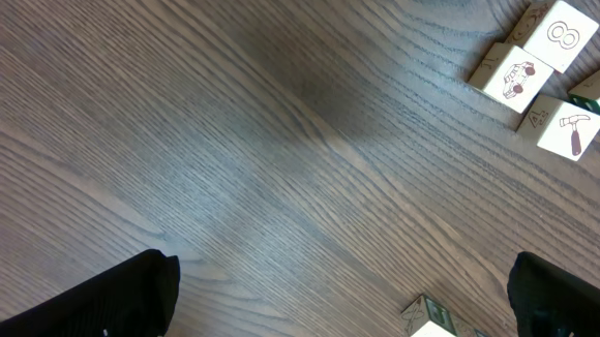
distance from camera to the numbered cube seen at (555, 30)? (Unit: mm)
Approx. 185 millimetres.
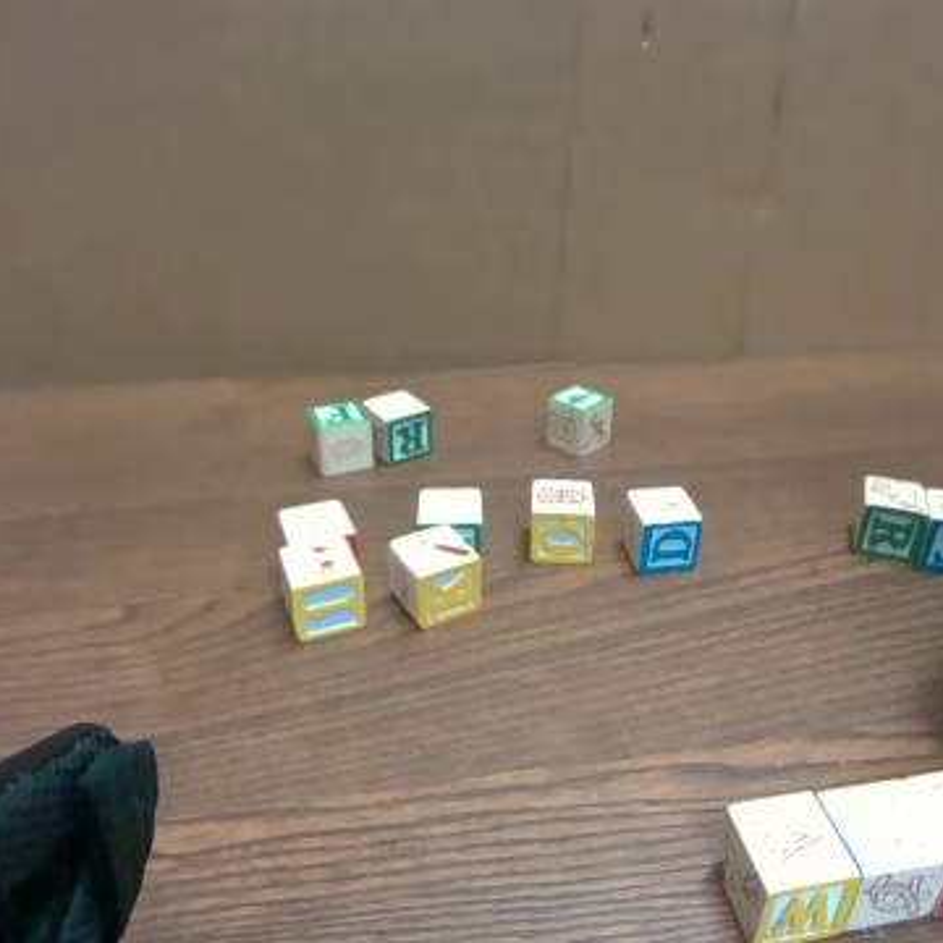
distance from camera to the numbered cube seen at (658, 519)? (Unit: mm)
Approx. 404 millimetres.
